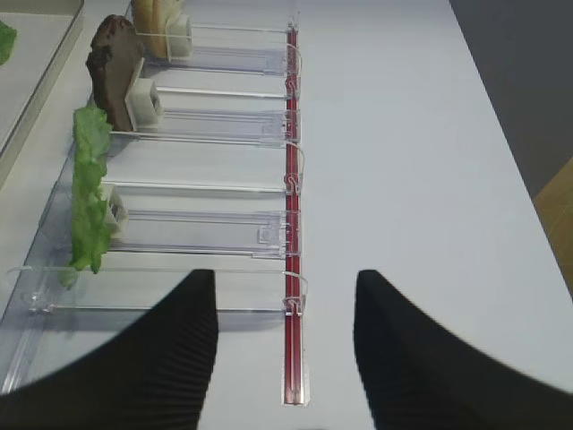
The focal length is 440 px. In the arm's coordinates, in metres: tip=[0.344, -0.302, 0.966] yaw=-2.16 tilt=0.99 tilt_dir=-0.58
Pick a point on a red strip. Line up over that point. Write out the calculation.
Red strip: at (293, 327)
Going straight down, the gripper lands at: (287, 409)
Offset right in the picture ≈ 0.004 m
Offset up in the picture ≈ 0.050 m
Picture right, in the arm's axes = (cos(yaw), sin(yaw)) = (cos(-2.16), sin(-2.16)) = (-0.556, -0.831)
Picture up, in the arm's axes = (-sin(yaw), cos(yaw)) = (0.831, -0.556)
Move = offset right × picture right + offset up × picture up = 0.004 × (-0.556, -0.831) + 0.050 × (0.831, -0.556) = (0.039, -0.031) m
New position = tip + move = (0.344, -0.302) + (0.039, -0.031) = (0.383, -0.333) m
Length of the move = √(0.039² + (-0.031)²) = 0.050 m
Lined up to begin with (within 0.02 m)? 0.050 ≥ 0.02, so no
